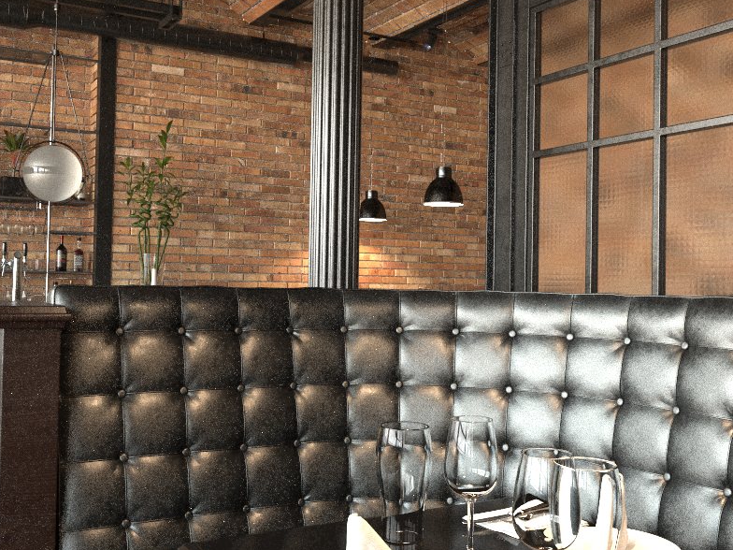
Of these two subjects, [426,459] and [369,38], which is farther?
[369,38]

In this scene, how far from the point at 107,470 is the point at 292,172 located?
5.47 meters

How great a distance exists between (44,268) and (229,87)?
220 centimetres

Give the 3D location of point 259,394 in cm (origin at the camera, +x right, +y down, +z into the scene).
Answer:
(-32, 36, 250)

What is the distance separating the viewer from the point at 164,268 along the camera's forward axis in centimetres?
692

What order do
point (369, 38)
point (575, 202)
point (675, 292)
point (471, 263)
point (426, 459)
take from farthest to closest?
point (471, 263), point (369, 38), point (575, 202), point (675, 292), point (426, 459)

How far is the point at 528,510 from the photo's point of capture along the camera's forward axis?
3.65 ft

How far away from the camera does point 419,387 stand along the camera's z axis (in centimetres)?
263

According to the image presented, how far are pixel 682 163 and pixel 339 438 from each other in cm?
146

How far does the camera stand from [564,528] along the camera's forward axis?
43.3 inches

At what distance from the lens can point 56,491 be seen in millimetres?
2125

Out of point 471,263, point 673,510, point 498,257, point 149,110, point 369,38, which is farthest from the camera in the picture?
point 471,263

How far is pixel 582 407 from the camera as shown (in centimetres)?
243

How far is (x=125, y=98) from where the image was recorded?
6.73 metres

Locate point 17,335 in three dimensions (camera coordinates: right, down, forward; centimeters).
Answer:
(-88, 15, 207)

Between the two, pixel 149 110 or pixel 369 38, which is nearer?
pixel 149 110

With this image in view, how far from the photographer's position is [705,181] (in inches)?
108

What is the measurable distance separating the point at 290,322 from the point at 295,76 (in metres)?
5.32

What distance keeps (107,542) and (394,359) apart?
100 centimetres

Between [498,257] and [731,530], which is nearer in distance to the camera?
[731,530]

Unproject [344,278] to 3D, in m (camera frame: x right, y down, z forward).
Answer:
(-0.09, 0.01, 3.20)

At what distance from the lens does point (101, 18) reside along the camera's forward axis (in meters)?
6.38

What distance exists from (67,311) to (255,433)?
0.65 m
